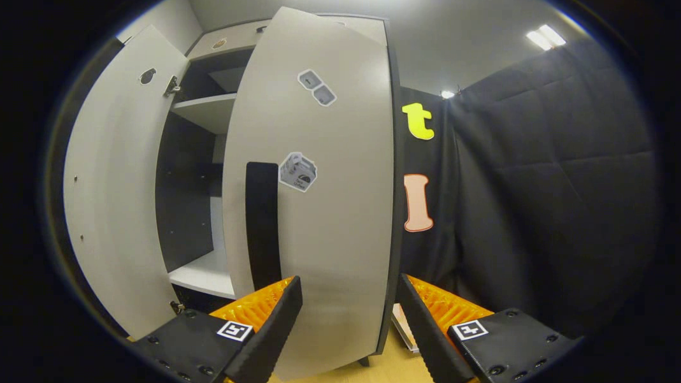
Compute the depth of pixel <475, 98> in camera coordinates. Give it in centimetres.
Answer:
85.0 centimetres
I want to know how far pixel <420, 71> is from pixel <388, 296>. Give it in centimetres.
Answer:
158.7 centimetres
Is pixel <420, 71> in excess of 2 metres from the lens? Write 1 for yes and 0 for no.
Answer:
0
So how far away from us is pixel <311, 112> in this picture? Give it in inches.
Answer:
12.1 inches
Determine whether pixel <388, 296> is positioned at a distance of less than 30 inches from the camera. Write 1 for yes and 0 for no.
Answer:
1
